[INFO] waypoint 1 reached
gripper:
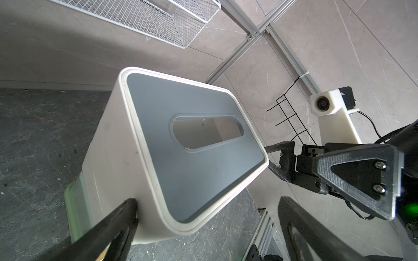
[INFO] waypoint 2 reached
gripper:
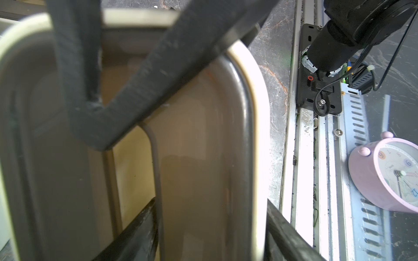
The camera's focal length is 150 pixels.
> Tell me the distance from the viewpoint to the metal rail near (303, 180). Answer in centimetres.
21.2 centimetres.
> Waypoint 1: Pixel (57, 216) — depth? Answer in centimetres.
29.3 centimetres.
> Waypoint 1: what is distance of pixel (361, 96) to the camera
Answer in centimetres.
52.1 centimetres.
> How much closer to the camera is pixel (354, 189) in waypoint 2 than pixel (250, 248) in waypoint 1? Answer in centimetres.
37.9 centimetres.
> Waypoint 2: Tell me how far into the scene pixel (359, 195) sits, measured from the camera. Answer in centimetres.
20.5 centimetres.
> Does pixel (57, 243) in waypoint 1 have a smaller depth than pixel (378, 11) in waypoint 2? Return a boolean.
False
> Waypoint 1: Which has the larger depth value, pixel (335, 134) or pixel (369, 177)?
Pixel (335, 134).
